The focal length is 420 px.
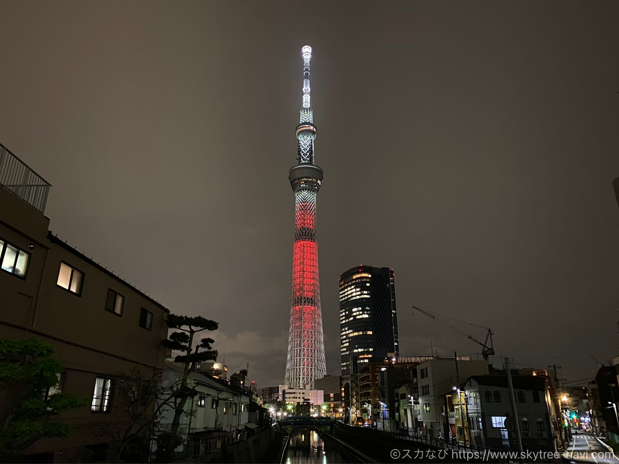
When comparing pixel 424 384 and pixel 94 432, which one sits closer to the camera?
pixel 94 432

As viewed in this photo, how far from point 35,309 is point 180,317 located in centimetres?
981

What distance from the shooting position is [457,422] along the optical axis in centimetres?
4171

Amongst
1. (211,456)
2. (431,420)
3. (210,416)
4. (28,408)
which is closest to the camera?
(28,408)

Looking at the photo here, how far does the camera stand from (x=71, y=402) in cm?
874

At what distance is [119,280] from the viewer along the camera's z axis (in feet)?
53.8

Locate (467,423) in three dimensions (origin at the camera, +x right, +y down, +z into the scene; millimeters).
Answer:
(14704, 17871, 38866)

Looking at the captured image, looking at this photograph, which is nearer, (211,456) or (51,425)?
(51,425)

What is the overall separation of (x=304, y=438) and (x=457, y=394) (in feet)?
129

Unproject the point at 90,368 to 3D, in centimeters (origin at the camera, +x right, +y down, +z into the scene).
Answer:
(-724, 453, 1380)

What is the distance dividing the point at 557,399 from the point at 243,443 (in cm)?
4146

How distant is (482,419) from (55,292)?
35664mm

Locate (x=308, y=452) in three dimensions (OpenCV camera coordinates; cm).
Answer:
(-10, 2604, 4931)

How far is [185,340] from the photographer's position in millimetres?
20675

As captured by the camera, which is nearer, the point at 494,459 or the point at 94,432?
the point at 94,432

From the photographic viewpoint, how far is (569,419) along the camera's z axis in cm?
6454

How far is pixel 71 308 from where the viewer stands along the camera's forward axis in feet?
43.1

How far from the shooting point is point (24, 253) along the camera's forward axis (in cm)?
1134

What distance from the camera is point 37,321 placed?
11.5m

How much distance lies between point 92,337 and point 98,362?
0.98 metres

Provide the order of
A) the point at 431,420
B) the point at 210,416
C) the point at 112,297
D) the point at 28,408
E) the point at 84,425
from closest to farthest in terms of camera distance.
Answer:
1. the point at 28,408
2. the point at 84,425
3. the point at 112,297
4. the point at 210,416
5. the point at 431,420

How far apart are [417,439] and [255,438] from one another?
1444 centimetres

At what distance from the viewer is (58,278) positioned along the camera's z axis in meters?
12.6
